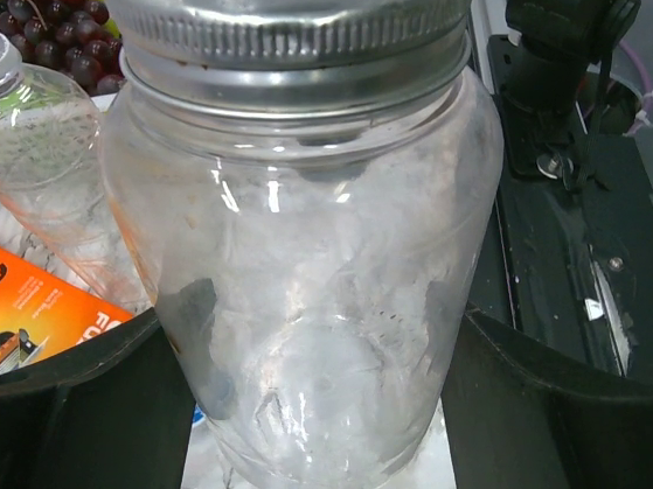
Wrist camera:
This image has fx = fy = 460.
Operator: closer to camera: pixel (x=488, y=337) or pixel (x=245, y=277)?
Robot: Pixel (x=245, y=277)
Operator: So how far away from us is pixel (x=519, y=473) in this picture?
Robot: 0.075 m
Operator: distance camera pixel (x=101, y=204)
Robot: 0.243 m
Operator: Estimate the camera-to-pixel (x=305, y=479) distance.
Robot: 0.114 m
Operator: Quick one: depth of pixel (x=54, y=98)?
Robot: 0.207 m
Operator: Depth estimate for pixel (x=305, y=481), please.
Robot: 0.115 m
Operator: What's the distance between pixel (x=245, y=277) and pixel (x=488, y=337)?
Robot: 0.056 m
